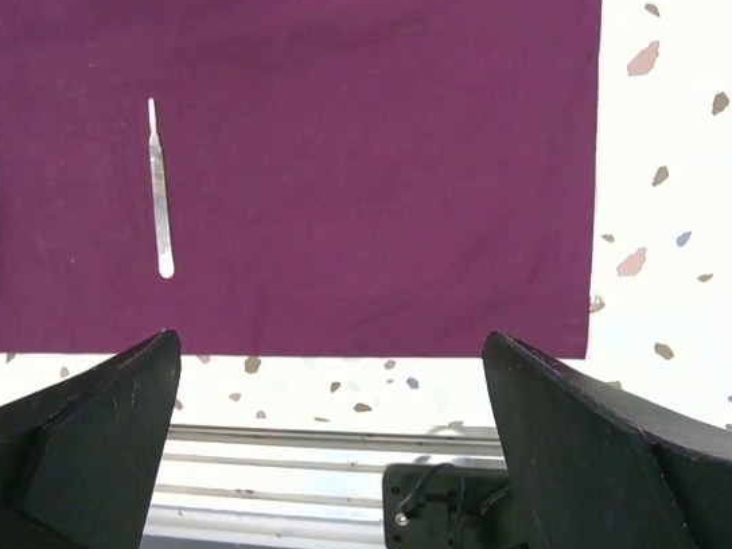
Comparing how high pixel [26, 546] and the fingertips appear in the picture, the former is lower.
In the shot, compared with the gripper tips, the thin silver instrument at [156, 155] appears higher.
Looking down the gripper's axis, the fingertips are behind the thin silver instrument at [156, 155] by 0.222 m.
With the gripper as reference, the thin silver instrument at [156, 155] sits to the left.
